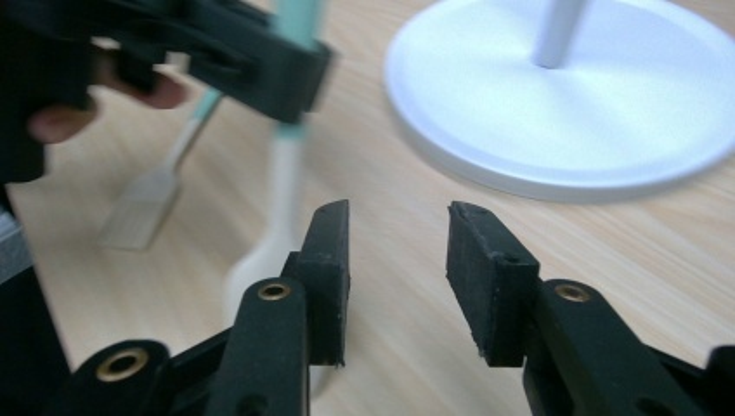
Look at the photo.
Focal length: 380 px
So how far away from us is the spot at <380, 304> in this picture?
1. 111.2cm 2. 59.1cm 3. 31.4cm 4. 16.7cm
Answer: 4. 16.7cm
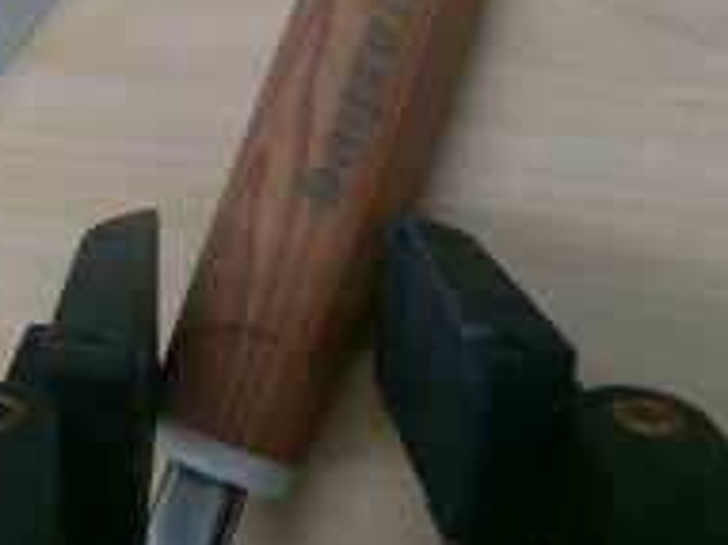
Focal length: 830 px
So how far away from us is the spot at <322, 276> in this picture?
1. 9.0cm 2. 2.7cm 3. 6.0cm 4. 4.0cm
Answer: 1. 9.0cm
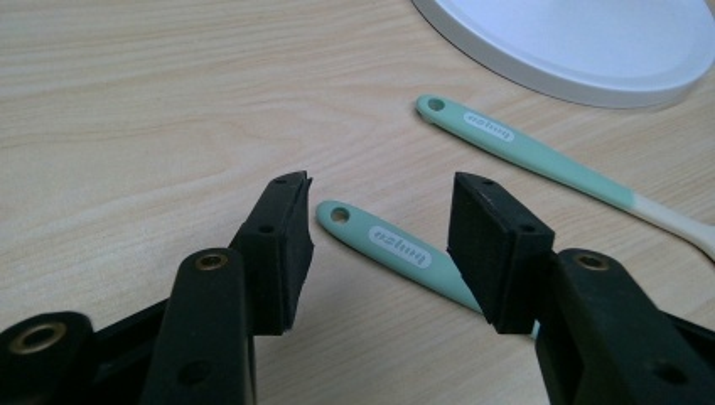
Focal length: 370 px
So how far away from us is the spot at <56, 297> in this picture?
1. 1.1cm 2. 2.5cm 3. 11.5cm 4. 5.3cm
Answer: 3. 11.5cm
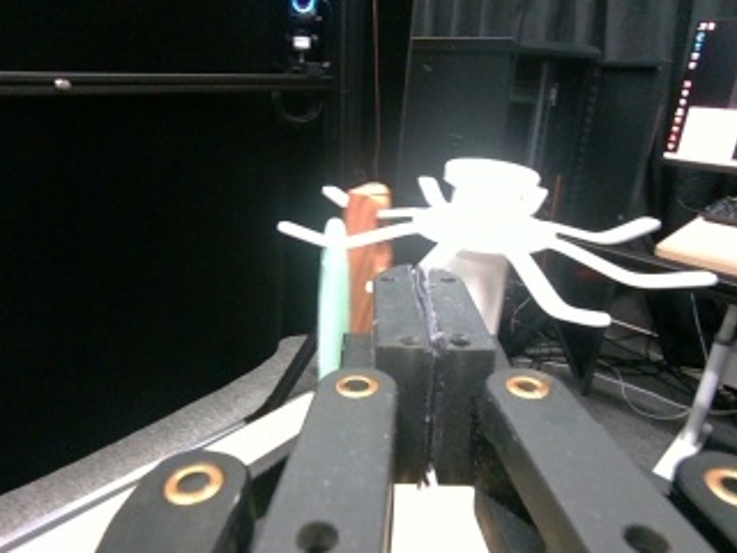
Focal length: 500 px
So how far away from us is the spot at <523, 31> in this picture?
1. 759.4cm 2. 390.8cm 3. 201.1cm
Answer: 3. 201.1cm
